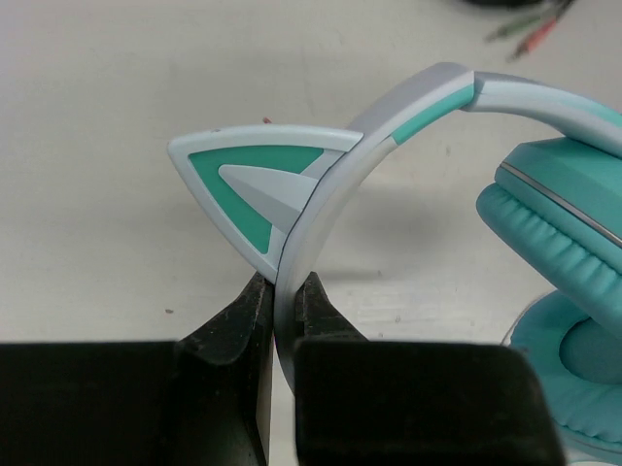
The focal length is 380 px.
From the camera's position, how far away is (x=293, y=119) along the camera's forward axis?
0.325 meters

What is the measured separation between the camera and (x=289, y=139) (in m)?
0.104

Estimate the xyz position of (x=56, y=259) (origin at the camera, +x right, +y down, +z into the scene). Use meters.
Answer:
(-0.218, 0.020, 0.334)

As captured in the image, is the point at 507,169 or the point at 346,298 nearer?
the point at 507,169

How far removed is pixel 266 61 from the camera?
0.321 metres

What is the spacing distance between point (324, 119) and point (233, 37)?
0.103 metres

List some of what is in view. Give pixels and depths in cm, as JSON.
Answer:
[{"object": "cat-ear point", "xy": [249, 184], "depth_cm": 11.1}, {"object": "headband", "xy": [321, 209], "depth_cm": 11.0}]

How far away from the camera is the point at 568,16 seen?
320 mm

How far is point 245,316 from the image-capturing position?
3.78 inches

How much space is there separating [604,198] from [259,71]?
0.282 m

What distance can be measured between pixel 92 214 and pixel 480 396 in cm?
36.1

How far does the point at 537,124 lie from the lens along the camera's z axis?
0.327m

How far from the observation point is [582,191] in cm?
10.6

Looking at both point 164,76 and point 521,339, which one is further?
point 164,76

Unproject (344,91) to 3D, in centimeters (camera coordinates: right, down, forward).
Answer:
(3.5, -12.3, 32.4)

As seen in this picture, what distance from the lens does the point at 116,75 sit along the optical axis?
12.64 inches

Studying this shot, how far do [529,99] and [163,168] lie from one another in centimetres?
29.3

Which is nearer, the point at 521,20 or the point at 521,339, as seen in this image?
the point at 521,339
